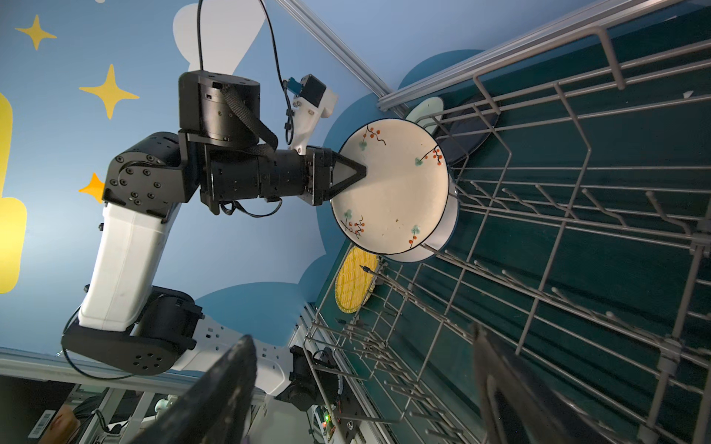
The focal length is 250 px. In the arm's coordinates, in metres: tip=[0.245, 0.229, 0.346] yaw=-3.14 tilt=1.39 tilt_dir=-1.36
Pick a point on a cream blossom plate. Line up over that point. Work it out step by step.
Cream blossom plate: pixel (389, 210)
Spot straight below the gripper: (608, 431)
Offset right in the picture ≈ -0.096 m
Offset up in the picture ≈ 0.248 m
Picture right, in the arm's axes = (cos(yaw), sin(yaw)) = (cos(-3.14), sin(-3.14)) = (-1.000, -0.002)
Picture up, in the arm's axes = (-sin(yaw), cos(yaw)) = (0.002, -1.000)
Move = offset right * picture right + offset up * picture up = -0.096 * (-1.000, -0.002) + 0.248 * (0.002, -1.000) = (0.096, -0.248) m
Target = tip + move = (0.245, 0.229) + (0.096, -0.248) = (0.341, -0.019) m
Distance to move = sqrt(0.096^2 + (-0.248)^2) = 0.266 m
Lined up to begin with (within 0.02 m)? 0.266 >= 0.02, so no
